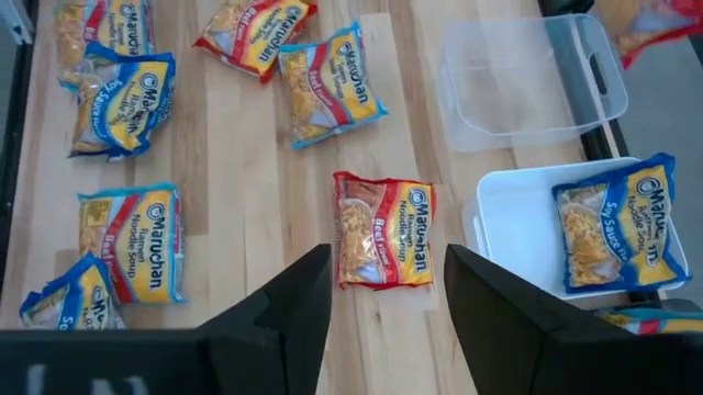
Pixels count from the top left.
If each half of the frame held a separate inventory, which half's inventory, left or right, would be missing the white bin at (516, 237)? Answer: left
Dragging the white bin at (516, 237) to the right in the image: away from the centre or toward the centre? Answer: away from the centre
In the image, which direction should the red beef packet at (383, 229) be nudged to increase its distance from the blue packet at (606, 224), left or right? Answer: left
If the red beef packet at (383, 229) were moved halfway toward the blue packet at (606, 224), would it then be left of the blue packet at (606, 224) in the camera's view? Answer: yes
